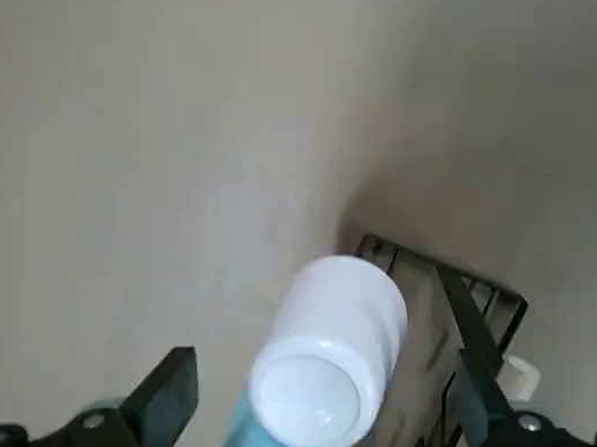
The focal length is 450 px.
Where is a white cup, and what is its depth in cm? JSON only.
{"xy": [326, 360], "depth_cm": 17.0}
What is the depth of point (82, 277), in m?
0.356
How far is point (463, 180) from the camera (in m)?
0.333
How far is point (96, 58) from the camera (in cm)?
33.1
